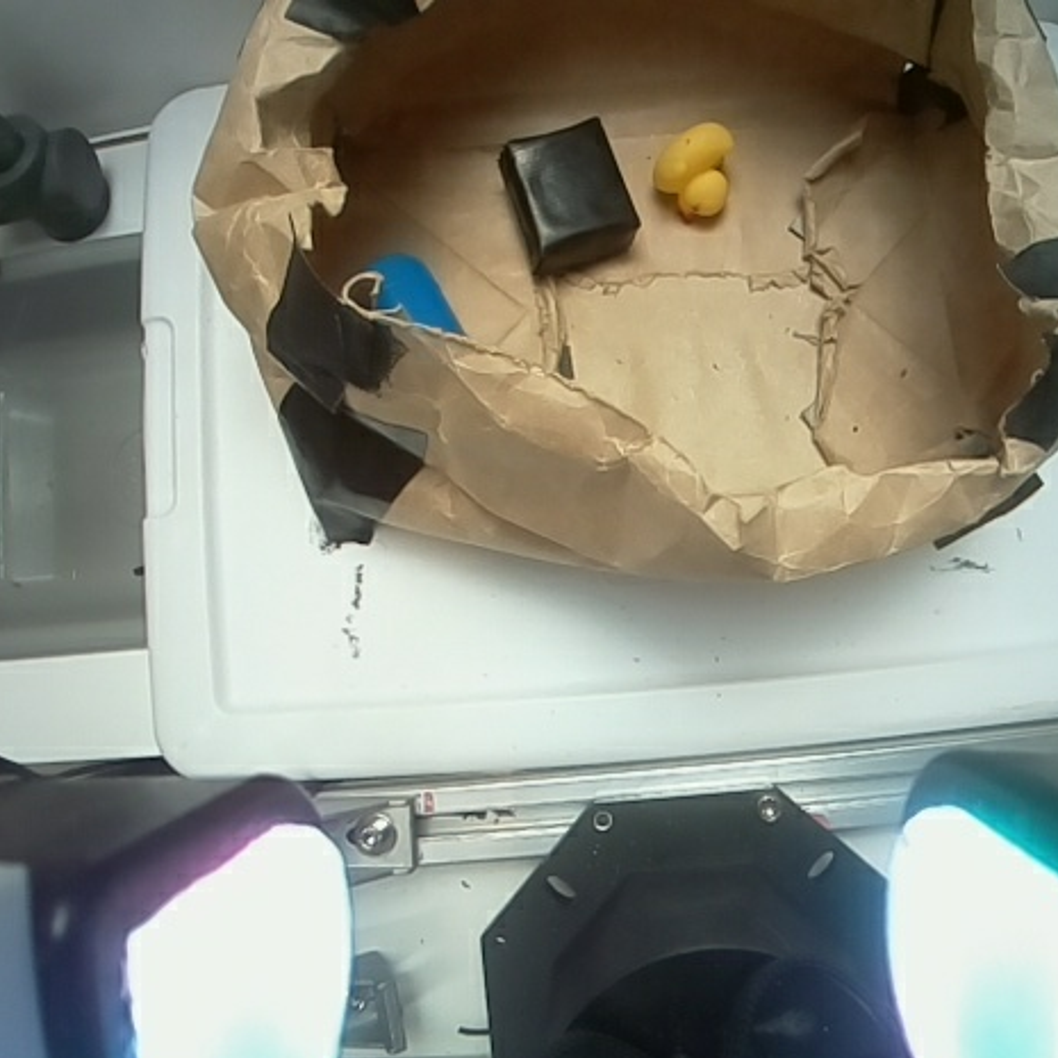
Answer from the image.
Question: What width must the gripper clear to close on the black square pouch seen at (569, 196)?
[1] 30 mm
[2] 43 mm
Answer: 2

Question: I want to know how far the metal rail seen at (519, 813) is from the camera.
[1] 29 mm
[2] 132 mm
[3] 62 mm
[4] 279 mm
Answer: 4

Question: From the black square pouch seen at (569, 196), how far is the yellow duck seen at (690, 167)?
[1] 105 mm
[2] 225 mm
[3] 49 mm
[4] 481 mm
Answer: 3

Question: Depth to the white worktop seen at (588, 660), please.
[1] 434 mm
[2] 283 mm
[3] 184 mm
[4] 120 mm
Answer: 2

